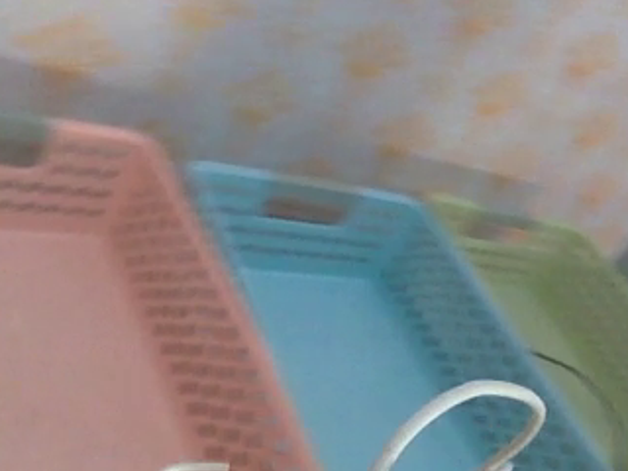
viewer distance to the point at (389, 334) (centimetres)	60.7
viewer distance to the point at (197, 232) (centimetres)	45.7
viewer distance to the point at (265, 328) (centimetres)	54.3
